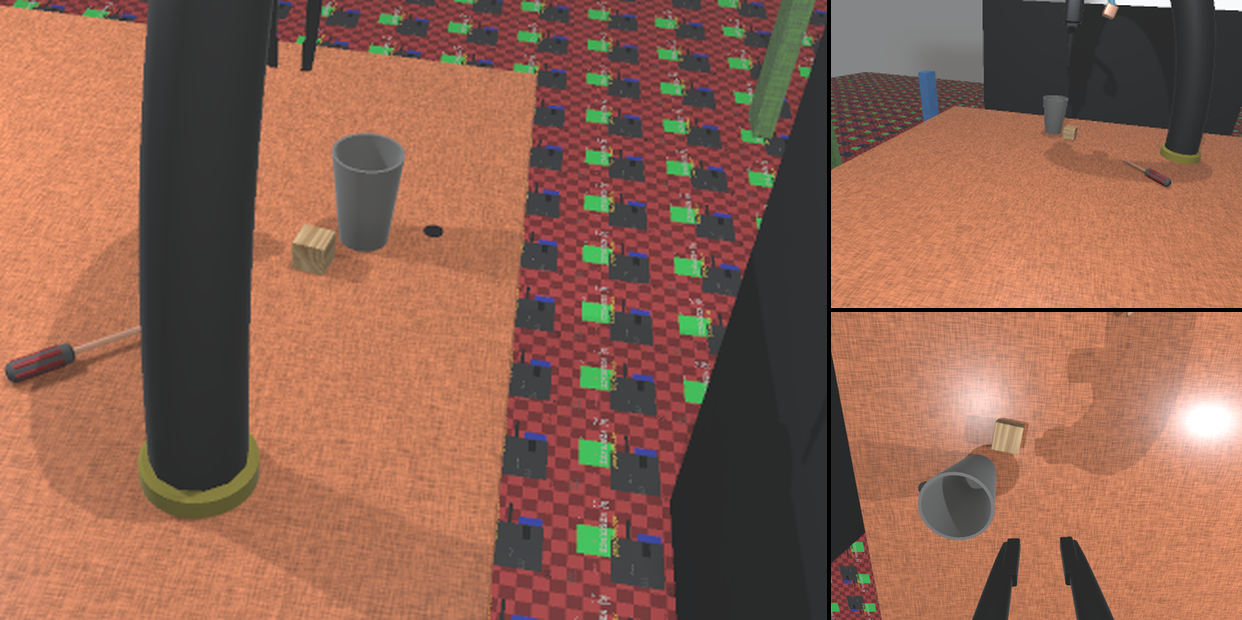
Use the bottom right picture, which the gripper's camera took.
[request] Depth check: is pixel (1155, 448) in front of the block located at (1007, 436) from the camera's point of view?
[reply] No.
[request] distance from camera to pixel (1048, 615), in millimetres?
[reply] 386
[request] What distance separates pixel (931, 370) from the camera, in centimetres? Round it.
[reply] 27
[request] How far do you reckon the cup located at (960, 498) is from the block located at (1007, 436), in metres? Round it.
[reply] 0.09
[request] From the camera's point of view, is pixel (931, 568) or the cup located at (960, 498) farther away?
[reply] pixel (931, 568)
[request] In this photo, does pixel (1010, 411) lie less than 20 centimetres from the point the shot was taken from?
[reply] No.
